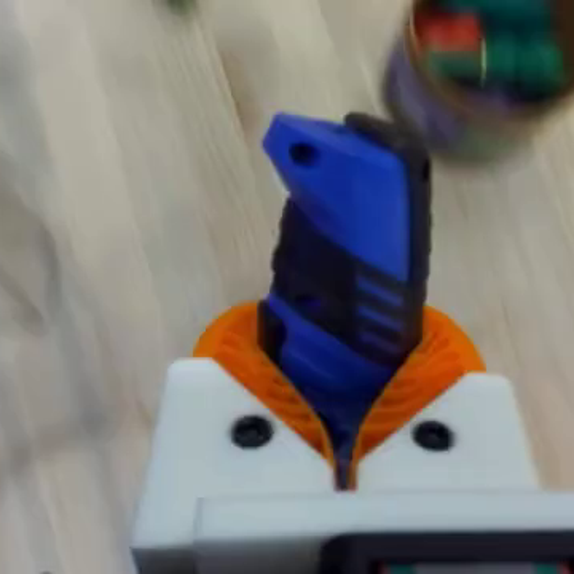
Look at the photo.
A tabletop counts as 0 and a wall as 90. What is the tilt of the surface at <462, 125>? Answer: Around 90°
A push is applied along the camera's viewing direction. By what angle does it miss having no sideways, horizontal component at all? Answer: Around 13°
